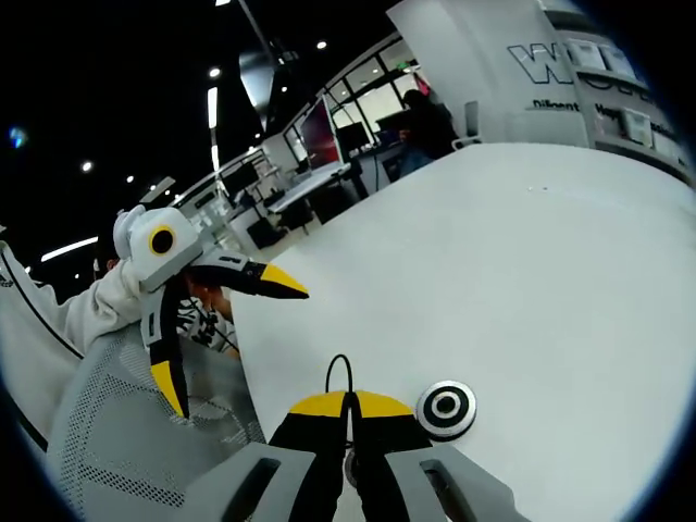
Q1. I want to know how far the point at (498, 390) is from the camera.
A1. 0.130 metres

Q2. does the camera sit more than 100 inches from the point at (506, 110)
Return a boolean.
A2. false

